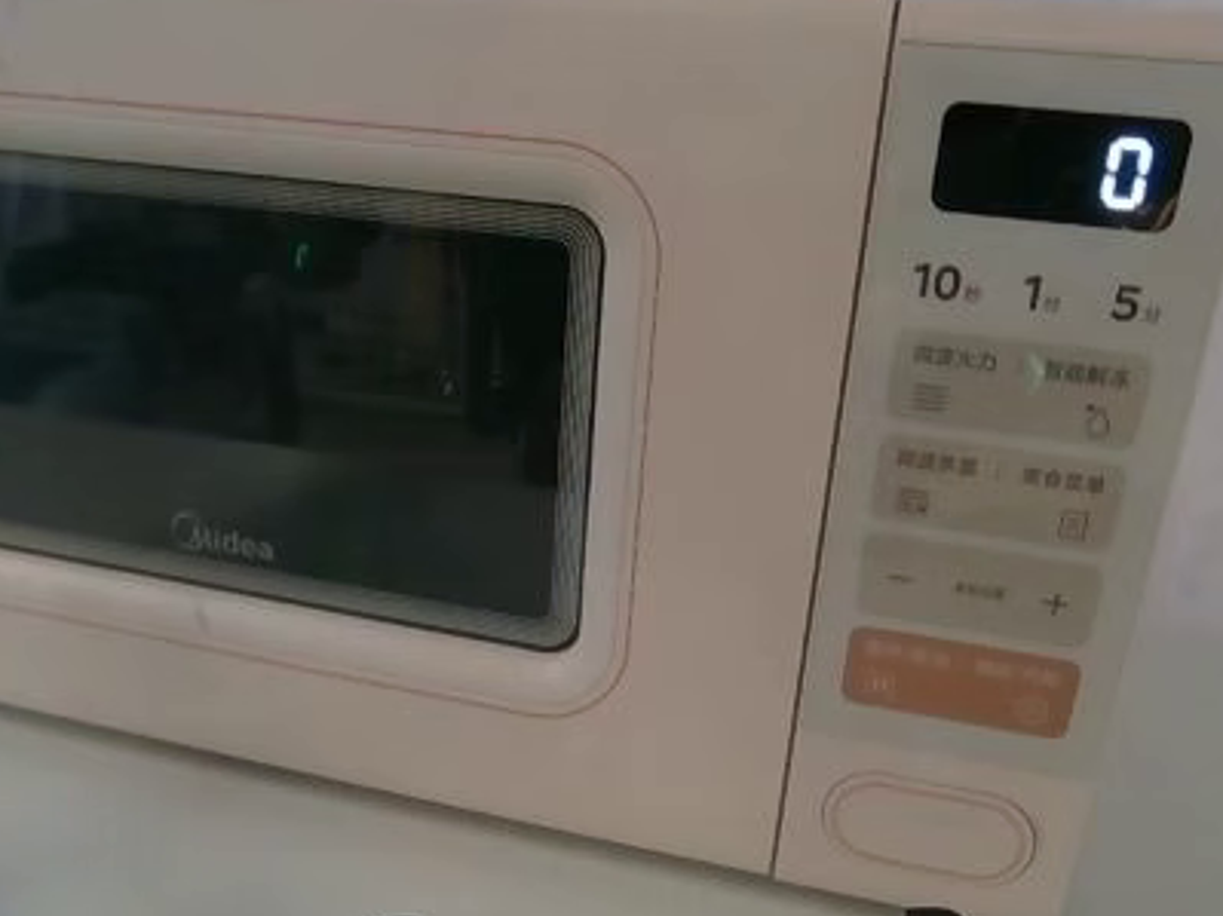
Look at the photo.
> Is the display at <1059, 166> more than 0.43 inches wide, edge to edge?
Options: No | Yes
Yes
> What size is the display at <1059, 166> along its longest edge?
Options: 2.1 inches | 21.5 inches | 9.8 inches | 4.5 inches
2.1 inches
> Hey, which is nearer the camera, the display at <1059, 166> or the large cream pill-shaped button at <908, 825>?
Options: the display | the large cream pill-shaped button
the display
> How long is the large cream pill-shaped button at <908, 825> at its longest point?
Options: 0.5 inches | 1.0 inches | 2.2 inches
2.2 inches
> Can you measure the large cream pill-shaped button at <908, 825> to the display at <1059, 166>?
Options: 13.1 inches | 7.0 inches
7.0 inches
